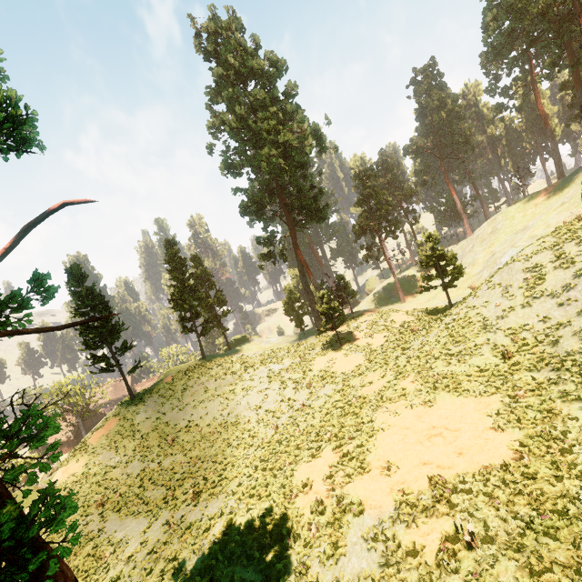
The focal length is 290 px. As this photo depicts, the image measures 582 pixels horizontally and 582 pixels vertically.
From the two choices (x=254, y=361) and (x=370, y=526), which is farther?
(x=254, y=361)

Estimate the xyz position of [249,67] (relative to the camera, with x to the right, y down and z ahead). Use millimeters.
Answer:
(-4817, -25988, 33875)

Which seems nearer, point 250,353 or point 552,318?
point 552,318

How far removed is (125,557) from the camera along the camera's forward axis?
15172 mm

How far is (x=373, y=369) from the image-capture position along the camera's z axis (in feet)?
75.0

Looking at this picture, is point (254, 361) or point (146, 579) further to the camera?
point (254, 361)

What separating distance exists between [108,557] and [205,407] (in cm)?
1365

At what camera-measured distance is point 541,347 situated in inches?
546

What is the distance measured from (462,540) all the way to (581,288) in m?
13.6

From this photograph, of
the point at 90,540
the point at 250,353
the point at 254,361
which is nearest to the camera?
the point at 90,540

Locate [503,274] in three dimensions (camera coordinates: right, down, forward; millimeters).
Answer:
(14514, -1150, 19891)

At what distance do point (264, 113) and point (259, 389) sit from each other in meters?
30.4

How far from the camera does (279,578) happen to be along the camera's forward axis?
33.0 feet

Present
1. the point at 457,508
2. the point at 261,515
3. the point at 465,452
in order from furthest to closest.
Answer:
the point at 261,515, the point at 465,452, the point at 457,508

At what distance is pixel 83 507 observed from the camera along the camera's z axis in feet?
69.6

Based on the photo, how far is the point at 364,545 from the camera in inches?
375

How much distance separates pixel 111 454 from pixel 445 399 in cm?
2889

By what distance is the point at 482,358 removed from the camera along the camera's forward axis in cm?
1565

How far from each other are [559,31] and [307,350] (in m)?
55.2

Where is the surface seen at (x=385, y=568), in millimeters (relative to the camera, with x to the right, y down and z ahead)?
(2701, 7973, 8352)

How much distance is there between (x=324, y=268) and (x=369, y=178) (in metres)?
28.3

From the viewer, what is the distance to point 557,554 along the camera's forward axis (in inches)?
261

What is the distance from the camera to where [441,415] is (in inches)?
537
